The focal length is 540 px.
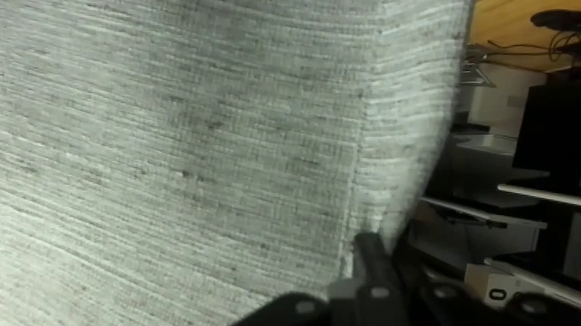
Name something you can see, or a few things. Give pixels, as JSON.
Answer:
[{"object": "light-coloured box", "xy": [481, 286]}]

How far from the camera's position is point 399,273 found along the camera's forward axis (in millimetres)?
140

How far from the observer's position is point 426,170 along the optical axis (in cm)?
16.7

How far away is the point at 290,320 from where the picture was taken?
112mm

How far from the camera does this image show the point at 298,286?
0.189 metres

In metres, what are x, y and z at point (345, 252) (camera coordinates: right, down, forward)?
(0.019, 0.031, 0.185)

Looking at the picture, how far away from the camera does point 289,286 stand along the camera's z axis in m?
0.189

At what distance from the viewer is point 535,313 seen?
0.384 feet

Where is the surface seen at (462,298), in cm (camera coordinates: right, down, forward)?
(4.0, 3.2, 12.5)

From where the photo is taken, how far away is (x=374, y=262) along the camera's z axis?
0.472 ft

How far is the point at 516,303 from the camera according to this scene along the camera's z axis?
0.401 feet
